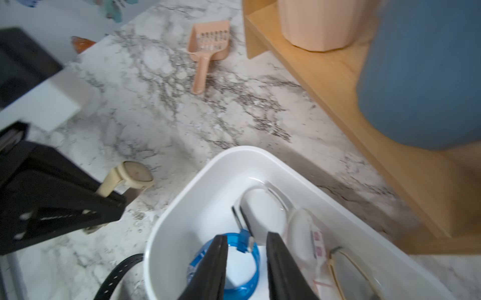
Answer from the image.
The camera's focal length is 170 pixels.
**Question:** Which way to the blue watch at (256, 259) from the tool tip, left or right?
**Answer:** Right.

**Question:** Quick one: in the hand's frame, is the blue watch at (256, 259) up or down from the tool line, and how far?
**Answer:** Down 81 millimetres.

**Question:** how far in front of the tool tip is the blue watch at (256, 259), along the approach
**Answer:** Approx. 43 millimetres.

